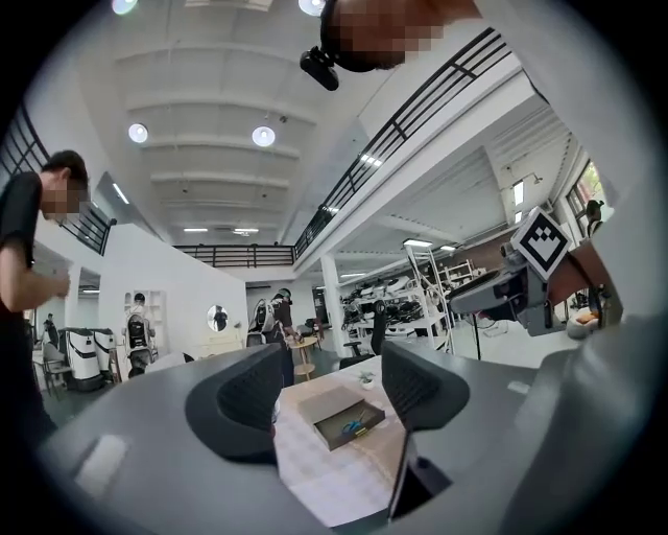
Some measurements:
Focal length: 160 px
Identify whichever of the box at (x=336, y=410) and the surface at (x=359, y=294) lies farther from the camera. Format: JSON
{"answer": "surface at (x=359, y=294)"}
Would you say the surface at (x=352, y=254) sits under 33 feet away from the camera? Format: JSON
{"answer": true}
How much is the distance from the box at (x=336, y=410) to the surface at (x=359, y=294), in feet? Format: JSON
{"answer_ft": 8.2}
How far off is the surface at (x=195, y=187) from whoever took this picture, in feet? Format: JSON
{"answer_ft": 15.5}
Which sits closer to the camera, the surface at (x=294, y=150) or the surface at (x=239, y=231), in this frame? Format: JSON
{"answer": "surface at (x=294, y=150)"}
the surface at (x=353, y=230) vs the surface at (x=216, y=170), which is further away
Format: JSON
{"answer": "surface at (x=216, y=170)"}
